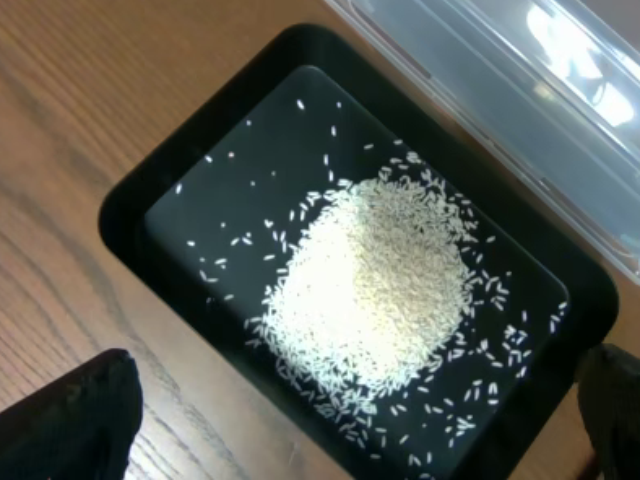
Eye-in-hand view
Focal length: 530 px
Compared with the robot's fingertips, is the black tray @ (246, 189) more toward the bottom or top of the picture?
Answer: Top.
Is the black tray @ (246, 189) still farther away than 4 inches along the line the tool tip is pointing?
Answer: Yes.
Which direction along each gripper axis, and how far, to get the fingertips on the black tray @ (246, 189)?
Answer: Left 2.8 inches, down 3.1 inches and forward 9.4 inches.
